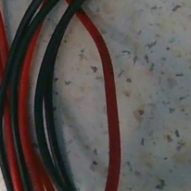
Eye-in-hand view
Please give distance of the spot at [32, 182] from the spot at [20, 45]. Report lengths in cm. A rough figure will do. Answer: About 5 cm.
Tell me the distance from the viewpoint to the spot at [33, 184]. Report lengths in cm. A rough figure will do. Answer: Close to 13 cm.
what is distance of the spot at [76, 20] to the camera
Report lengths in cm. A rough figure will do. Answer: Approximately 14 cm.
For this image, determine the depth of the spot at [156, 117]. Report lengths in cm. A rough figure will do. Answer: Somewhere near 13 cm.
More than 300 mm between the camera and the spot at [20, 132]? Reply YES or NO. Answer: NO.
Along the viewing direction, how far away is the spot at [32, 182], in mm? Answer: I'd estimate 135 mm.
